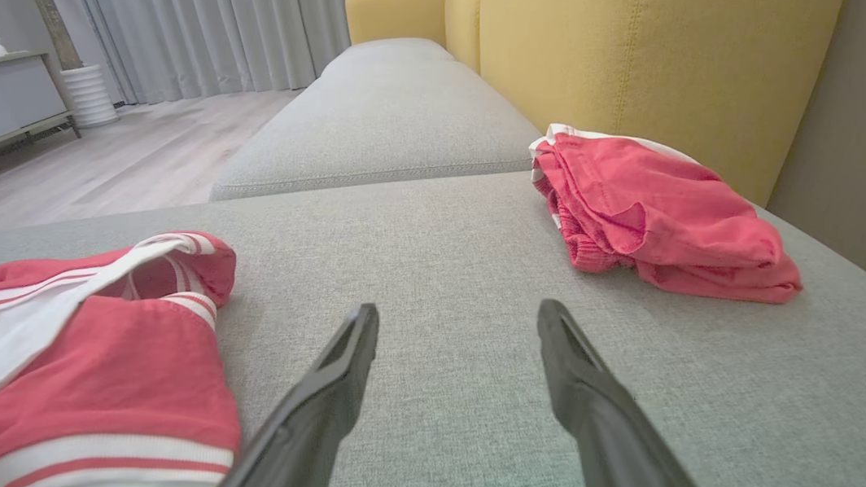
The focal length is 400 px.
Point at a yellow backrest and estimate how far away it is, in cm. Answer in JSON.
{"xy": [663, 49], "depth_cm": 48.2}
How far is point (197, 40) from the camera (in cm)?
305.0
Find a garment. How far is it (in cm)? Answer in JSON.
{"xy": [649, 212], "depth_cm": 21.2}
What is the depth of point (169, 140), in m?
2.13
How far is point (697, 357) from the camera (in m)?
0.20
